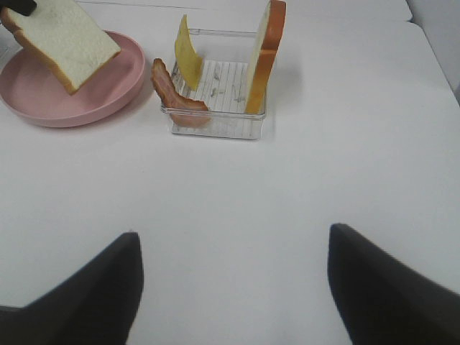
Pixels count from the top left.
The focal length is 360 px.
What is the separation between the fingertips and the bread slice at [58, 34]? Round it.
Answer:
43 centimetres.
